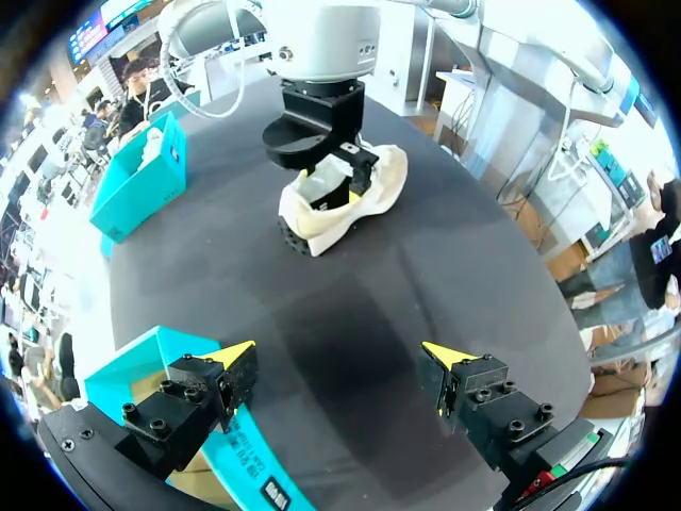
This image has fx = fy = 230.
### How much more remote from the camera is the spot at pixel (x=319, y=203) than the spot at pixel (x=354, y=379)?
7.5 centimetres.

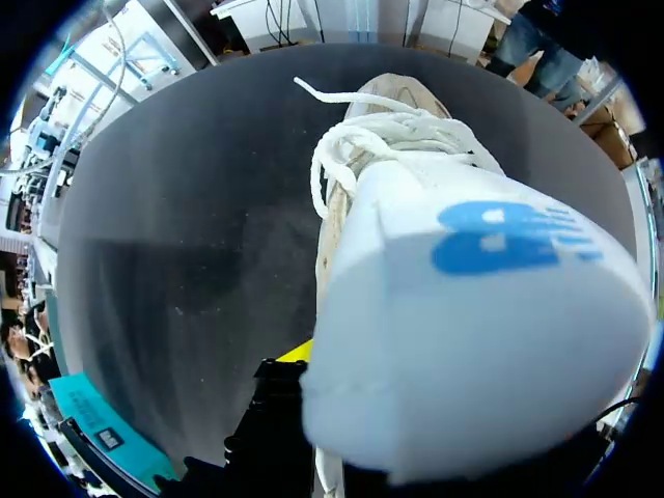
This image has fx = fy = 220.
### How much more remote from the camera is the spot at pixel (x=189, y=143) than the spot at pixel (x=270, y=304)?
3.1 centimetres.

